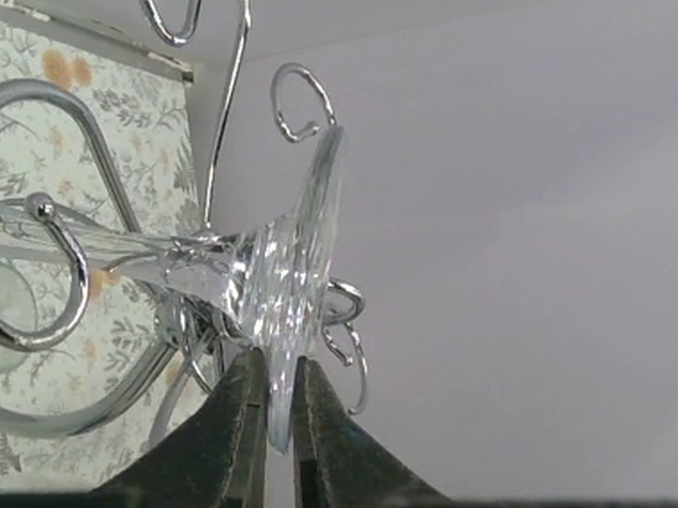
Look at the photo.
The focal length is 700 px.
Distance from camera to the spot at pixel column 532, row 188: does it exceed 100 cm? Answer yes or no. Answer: no
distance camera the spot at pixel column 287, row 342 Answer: approximately 14.4 cm
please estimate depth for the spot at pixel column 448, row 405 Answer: approximately 85.4 cm
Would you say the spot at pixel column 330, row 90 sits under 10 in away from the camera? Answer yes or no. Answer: no
